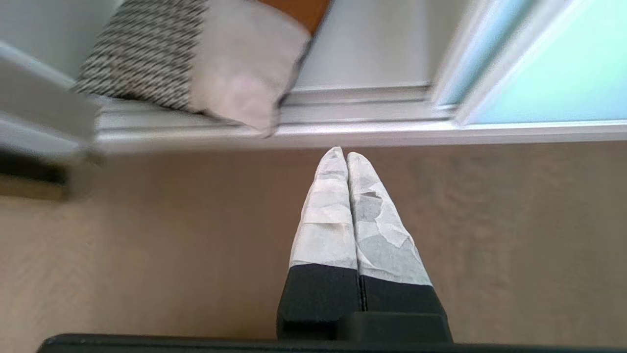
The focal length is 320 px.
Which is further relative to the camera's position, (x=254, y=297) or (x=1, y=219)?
(x=1, y=219)

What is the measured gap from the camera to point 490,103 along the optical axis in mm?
511

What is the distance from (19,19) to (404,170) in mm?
766

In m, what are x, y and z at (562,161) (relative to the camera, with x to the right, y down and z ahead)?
(0.511, -0.035, 0.643)

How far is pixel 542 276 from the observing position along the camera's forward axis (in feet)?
2.001

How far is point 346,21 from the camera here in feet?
2.221

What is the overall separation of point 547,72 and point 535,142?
0.948 ft

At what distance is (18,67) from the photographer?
21.97 inches

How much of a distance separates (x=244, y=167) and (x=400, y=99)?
37.4cm

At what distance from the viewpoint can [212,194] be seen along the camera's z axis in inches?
28.71

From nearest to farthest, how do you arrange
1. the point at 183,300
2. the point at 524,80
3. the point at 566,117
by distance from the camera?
the point at 524,80, the point at 566,117, the point at 183,300

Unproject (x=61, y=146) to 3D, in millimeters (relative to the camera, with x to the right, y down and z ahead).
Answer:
(-559, -69, 688)

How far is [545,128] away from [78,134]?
3.136ft

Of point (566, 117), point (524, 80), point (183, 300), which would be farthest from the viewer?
point (183, 300)

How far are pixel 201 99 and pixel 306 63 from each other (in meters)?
0.236

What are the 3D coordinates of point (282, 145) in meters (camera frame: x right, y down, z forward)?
(-0.073, -0.072, 0.711)

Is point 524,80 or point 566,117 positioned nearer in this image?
point 524,80

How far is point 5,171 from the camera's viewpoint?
0.688 metres

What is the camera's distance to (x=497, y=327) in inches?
23.77

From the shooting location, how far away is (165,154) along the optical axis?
76.3cm

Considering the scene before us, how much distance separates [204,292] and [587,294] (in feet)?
2.533

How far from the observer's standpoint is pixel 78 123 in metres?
0.670

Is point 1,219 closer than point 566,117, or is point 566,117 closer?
point 566,117
